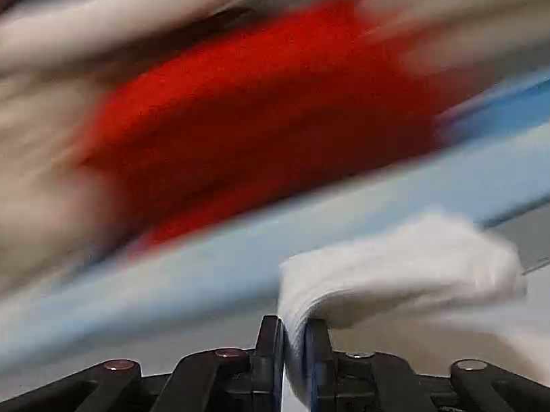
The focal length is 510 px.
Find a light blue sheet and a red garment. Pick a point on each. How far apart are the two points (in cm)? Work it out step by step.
Light blue sheet: at (489, 180), depth ≈ 56.0 cm
Red garment: at (301, 100), depth ≈ 65.6 cm
Offset in the image plane ≈ 24.4 cm
Depth offset = 65.6 − 56.0 = 9.6 cm
Distance = √(offset in the image plane² + depth offset²) = √(24.4² + 9.6²) = 26.2 cm
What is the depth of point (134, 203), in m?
0.73
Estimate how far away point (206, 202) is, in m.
0.74
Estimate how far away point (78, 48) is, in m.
0.73
